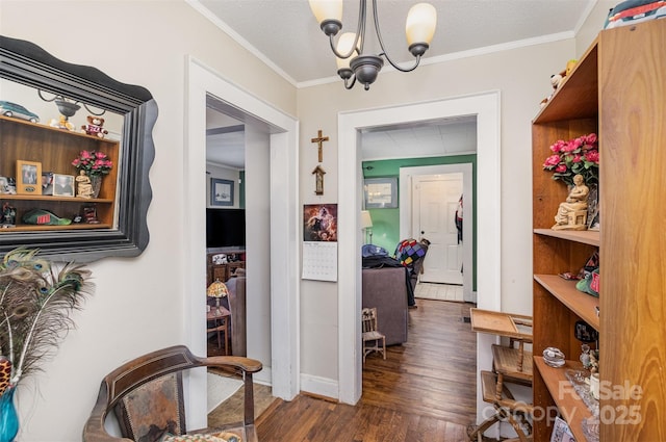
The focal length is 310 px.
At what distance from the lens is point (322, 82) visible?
2.41 metres

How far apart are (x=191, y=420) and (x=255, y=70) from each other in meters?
2.04

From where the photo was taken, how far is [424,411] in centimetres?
224

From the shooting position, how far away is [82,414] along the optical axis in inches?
44.7

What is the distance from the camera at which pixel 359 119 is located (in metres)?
2.31

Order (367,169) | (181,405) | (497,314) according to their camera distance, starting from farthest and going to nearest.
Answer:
(367,169) → (497,314) → (181,405)

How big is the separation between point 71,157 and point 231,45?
1138 millimetres

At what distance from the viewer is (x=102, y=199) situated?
1.18 m

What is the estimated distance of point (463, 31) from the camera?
180cm

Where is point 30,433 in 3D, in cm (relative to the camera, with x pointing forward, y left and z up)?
(100, 97, -68)

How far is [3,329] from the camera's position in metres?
0.83

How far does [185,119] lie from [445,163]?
187 inches

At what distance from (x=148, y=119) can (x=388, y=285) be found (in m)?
2.77

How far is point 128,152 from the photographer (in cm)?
125

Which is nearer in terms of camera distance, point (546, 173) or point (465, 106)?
point (546, 173)

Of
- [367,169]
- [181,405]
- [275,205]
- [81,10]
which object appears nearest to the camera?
[81,10]

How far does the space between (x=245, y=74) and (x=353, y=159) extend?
0.91 m

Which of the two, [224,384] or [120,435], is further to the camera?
[224,384]

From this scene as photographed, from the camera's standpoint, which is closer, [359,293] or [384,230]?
[359,293]

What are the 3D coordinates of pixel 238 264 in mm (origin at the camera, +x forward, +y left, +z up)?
(4805, 1448, -672)

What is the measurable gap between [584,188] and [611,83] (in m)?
0.57

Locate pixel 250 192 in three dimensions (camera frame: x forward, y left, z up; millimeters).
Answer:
(2697, 714, 242)

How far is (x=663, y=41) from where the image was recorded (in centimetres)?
72
